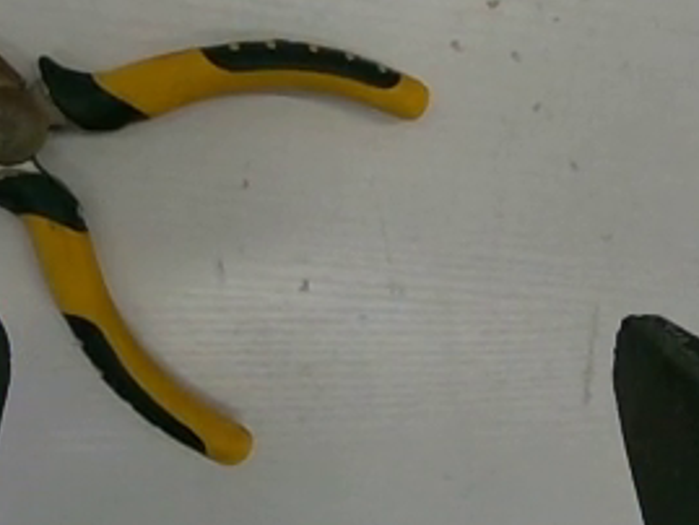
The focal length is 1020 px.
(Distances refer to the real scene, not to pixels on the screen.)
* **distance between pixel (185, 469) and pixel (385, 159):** 9.8 centimeters
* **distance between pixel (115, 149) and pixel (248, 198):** 3.6 centimeters
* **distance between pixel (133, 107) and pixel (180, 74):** 1.4 centimeters
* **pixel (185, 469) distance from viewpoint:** 27.2 centimeters
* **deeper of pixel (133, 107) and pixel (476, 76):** pixel (476, 76)
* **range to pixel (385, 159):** 27.2 centimeters
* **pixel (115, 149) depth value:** 25.2 centimeters
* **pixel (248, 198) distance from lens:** 26.4 centimeters
